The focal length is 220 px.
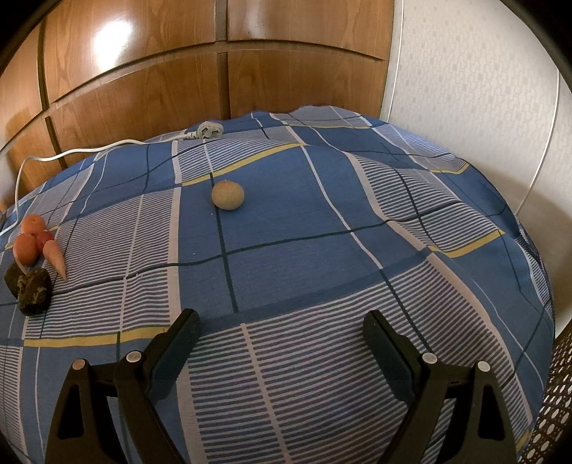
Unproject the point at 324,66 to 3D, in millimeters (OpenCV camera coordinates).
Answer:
(91, -387, 338)

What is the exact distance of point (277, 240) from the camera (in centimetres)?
15.5

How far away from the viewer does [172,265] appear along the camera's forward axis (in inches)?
5.39

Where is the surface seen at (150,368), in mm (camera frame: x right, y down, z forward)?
(-47, 43, 60)

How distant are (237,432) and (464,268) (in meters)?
0.199

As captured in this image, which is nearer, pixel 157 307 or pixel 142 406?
pixel 142 406

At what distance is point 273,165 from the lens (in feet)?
0.660

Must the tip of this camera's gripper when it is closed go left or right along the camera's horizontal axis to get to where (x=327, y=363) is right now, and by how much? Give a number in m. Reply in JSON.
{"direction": "right", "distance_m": 0.022}

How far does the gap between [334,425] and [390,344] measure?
0.047m

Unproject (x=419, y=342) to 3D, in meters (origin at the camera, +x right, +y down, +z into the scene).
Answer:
(0.081, 0.055, 0.101)

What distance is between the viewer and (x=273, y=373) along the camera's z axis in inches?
3.71

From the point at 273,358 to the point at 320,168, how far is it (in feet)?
0.548

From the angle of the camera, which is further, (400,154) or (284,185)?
(400,154)

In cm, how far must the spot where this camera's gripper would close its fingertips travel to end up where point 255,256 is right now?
4.0

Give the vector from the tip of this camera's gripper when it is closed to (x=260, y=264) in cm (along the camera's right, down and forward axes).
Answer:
(-1.5, -2.7, 1.2)

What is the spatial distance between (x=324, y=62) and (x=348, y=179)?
0.357 metres

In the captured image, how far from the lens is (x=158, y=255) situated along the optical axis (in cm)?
14.3

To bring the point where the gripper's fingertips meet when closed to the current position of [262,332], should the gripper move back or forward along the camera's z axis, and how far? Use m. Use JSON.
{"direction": "back", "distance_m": 0.020}

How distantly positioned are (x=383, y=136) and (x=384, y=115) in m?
0.207

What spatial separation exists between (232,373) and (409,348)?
8.1cm

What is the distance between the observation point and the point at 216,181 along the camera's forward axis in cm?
20.6

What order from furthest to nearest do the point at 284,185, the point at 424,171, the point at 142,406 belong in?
the point at 424,171 → the point at 284,185 → the point at 142,406

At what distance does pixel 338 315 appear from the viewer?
11.7 cm

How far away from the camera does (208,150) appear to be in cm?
21.5

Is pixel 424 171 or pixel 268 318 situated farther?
pixel 424 171

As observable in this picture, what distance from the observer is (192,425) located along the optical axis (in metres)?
0.072

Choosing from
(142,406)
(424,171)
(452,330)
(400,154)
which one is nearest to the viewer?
(142,406)
